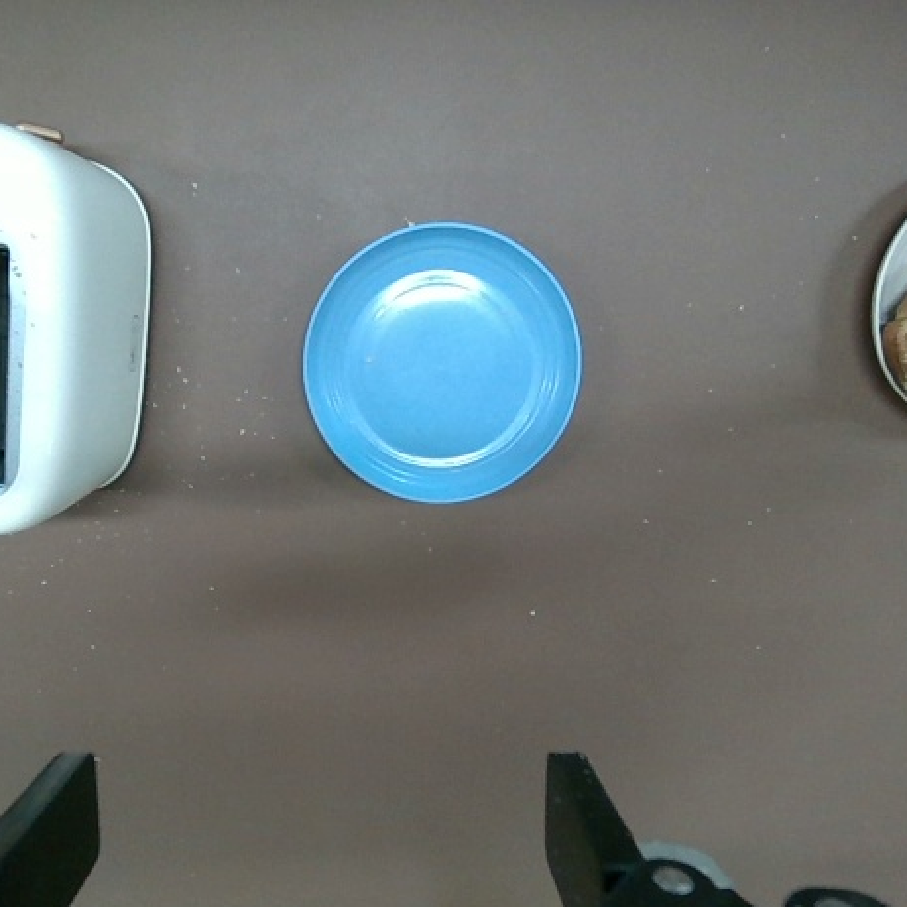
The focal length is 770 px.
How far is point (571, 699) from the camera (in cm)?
63.1
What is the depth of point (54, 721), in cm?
62.5
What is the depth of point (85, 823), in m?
0.15
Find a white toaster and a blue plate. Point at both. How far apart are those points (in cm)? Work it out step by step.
White toaster: pixel (32, 235), depth: about 38.7 cm
Blue plate: pixel (441, 343), depth: about 55.8 cm
Offset in the image plane: about 22.6 cm
Depth offset = 55.8 - 38.7 = 17.1 cm
Total distance = sqrt(offset in the image plane^2 + depth offset^2) = sqrt(22.6^2 + 17.1^2) = 28.3 cm
